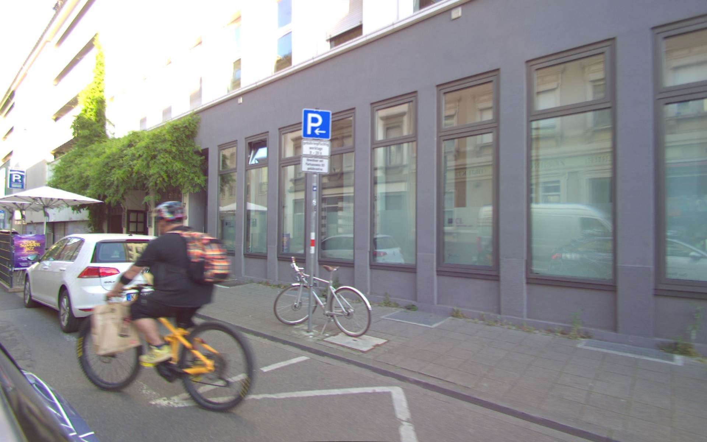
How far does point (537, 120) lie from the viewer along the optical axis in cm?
540

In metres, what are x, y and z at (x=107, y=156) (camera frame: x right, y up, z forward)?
(-8.52, 2.17, 13.01)

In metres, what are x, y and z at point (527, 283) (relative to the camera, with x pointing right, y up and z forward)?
(2.57, -0.88, 5.28)

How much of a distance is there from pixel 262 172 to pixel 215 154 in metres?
1.63

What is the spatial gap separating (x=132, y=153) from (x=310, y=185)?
7.55 m

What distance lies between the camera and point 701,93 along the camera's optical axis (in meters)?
4.19

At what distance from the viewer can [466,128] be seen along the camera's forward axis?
6.00 meters

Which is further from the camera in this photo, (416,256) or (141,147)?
(141,147)

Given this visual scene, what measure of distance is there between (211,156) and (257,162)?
7.22ft

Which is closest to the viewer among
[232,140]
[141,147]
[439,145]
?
[439,145]

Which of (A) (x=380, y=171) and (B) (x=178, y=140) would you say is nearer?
(A) (x=380, y=171)

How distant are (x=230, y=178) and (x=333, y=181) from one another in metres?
8.20

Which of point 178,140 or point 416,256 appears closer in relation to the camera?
point 416,256

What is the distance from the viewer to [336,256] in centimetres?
1141

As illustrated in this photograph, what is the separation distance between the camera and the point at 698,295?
419 centimetres

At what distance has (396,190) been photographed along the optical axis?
7620 millimetres

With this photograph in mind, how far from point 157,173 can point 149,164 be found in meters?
0.61

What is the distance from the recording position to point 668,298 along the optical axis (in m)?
4.39

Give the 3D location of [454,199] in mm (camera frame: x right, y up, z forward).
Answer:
(1943, 362, 6731)

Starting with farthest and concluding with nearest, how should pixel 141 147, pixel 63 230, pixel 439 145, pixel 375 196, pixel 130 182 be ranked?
pixel 63 230 > pixel 130 182 > pixel 141 147 > pixel 375 196 > pixel 439 145

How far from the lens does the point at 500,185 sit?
20.6 feet

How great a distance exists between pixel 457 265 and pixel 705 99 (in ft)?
12.2

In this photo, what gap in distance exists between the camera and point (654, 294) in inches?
174
